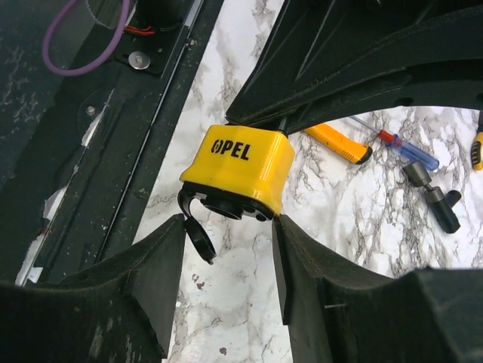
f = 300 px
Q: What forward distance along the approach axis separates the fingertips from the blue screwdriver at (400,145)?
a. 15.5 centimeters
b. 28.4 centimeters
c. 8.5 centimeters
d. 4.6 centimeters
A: b
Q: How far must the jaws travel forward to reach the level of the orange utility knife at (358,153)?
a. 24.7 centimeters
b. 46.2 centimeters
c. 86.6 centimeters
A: a
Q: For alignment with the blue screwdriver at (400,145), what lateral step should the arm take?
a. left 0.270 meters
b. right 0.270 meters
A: b
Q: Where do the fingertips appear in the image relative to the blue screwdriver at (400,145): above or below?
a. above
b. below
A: b
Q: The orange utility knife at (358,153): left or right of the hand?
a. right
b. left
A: a
